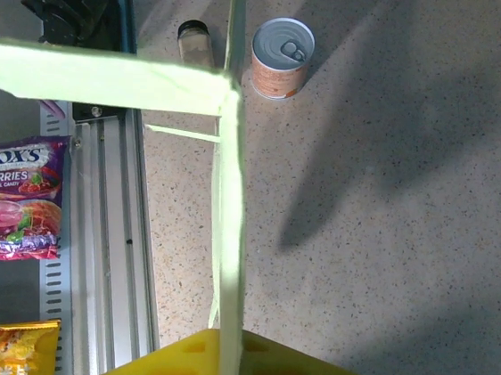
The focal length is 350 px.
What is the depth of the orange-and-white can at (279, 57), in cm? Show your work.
Physical size ~ 6.8 cm
Edges: (252, 57), (310, 59)
Size in the image = sqrt((310 - 252)**2 + (59 - 57)**2) = 58 px
Distance from the camera = focal length * physical size / size in the image = 350 * 6.8 / 58 = 41.0 cm
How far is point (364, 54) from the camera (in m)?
0.476
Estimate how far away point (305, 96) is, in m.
0.467
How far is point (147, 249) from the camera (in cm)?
43.2
